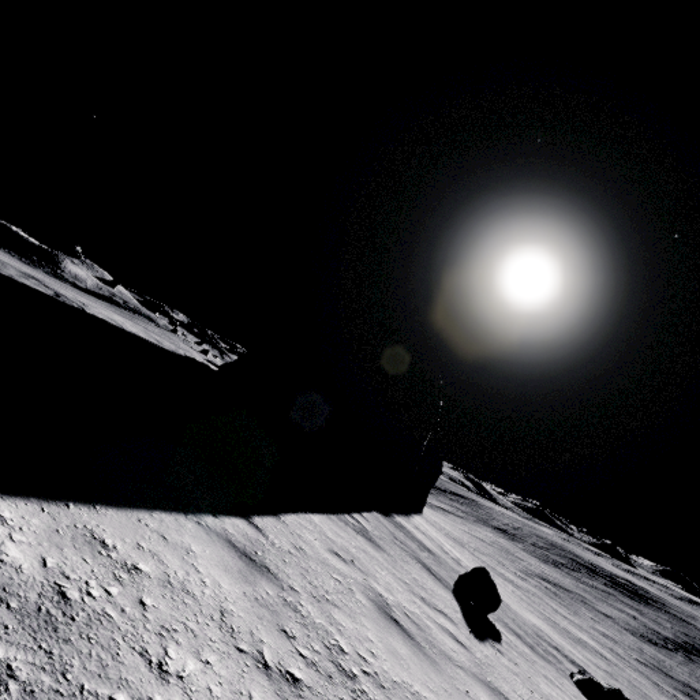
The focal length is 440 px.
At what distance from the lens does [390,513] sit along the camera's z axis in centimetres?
1704

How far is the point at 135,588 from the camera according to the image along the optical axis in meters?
2.69

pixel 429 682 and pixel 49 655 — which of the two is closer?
pixel 49 655

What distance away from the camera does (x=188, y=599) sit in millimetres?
2960

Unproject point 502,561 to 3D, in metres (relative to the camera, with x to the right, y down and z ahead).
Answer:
(12.66, 17.79, 34.42)

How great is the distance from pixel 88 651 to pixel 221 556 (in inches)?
77.6

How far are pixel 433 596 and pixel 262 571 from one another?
5.71 metres

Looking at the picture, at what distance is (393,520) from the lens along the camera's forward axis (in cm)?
1586

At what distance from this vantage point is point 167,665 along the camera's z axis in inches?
89.4

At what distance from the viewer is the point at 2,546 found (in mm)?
2276

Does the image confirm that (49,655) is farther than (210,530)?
No

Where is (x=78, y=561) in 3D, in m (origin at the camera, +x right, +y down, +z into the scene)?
(-1.63, 1.30, 2.56)

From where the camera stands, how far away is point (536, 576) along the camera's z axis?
36.7m

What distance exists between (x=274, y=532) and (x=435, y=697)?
262 centimetres

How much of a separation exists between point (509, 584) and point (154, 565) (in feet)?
90.1

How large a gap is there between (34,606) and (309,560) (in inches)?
154

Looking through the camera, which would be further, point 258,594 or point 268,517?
point 268,517

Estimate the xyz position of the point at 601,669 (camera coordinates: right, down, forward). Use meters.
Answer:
(11.31, 14.52, 18.24)

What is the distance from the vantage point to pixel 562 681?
10.4 meters

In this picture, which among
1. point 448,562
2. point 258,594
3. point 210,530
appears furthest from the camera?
point 448,562

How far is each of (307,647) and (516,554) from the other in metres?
49.3

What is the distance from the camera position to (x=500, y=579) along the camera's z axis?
2454cm

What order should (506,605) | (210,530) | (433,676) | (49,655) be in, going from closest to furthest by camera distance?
(49,655), (210,530), (433,676), (506,605)
